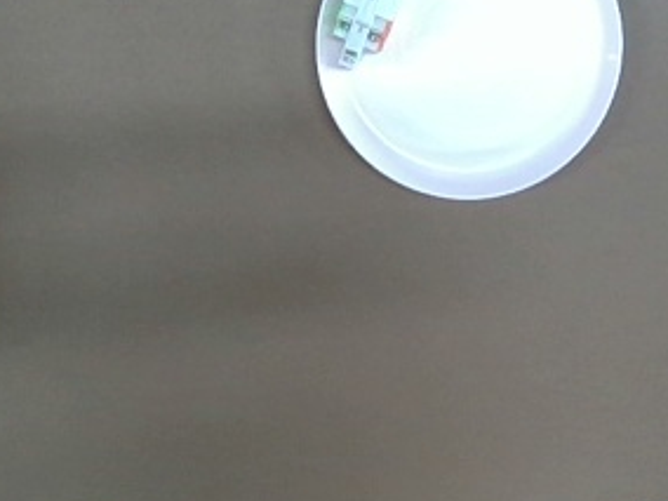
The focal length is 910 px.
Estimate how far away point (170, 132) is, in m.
0.574
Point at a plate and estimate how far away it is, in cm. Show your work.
Pixel: (492, 81)
Edges: (316, 44), (622, 44)
Apparent span = 622 - 316 = 306 px
Physical span ≈ 18.5 cm
Distance from the camera = focal length · physical span / apparent span = 910 · 18.5 / 306 = 55.0 cm
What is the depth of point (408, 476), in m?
0.620
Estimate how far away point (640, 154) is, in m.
0.576
